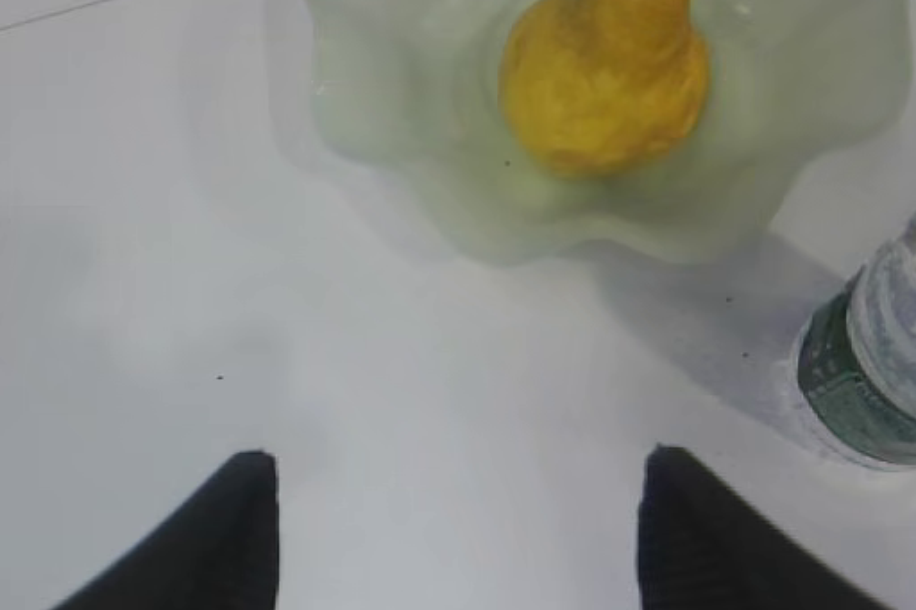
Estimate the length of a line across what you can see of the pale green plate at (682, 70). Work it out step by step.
Real size ≈ 20.3 cm
Opposite edges: (315, 70), (909, 70)
Apparent size = 909 - 315 = 594 px
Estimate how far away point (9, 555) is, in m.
0.328
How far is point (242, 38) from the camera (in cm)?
39.2
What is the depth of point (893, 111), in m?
0.289
